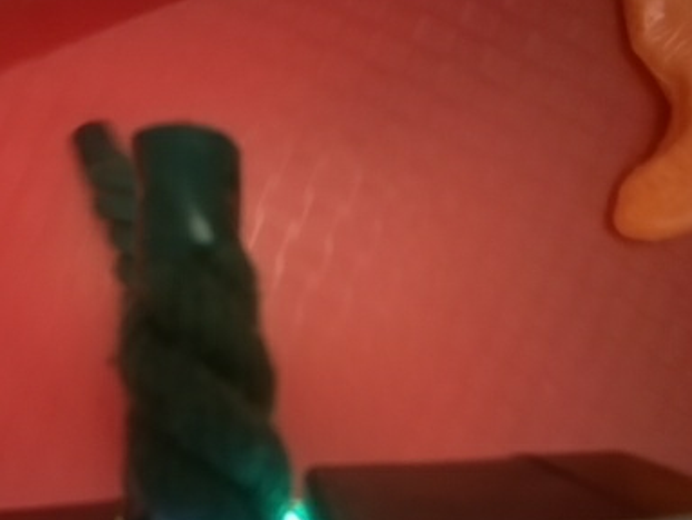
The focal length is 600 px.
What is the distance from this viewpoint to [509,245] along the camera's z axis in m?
0.130

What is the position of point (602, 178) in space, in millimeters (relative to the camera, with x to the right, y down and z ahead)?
(53, -17, 134)

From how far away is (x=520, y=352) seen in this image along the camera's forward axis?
131 millimetres

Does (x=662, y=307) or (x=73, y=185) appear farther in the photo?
(x=662, y=307)

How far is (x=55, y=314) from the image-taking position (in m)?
0.105

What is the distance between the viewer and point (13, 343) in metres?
0.103

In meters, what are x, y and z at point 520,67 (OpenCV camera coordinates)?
(0.034, -0.038, 0.129)

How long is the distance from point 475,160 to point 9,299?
0.310 feet

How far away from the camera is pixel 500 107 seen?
12.8 centimetres

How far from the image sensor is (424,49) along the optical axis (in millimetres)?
124

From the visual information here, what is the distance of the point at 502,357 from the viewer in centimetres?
13.0

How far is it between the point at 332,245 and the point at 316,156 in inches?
0.68

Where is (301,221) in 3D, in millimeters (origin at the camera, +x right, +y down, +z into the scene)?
(-8, -7, 117)

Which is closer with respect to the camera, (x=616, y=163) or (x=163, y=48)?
(x=163, y=48)

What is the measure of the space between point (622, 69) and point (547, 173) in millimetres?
27

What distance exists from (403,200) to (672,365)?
7.3 cm

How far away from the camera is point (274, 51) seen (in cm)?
11.6

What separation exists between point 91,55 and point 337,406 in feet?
0.269

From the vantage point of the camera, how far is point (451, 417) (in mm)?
127

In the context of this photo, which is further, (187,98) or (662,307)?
(662,307)

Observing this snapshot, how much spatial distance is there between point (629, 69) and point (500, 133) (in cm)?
3.2
